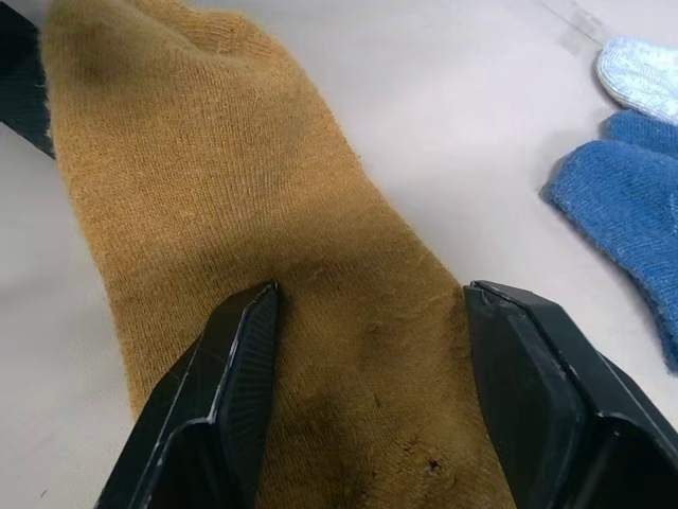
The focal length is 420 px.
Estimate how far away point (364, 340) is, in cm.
9.5
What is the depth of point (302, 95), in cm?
12.1
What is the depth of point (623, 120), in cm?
17.7
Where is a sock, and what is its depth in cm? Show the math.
Location: (215, 179)
Edge pixels: (112, 306), (398, 217)
Apparent size = sqrt((398 - 112)^2 + (306 - 217)^2) = 300 px
Physical size ≈ 7.2 cm
Distance from the camera = focal length * physical size / apparent size = 420 * 7.2 / 300 = 10.1 cm
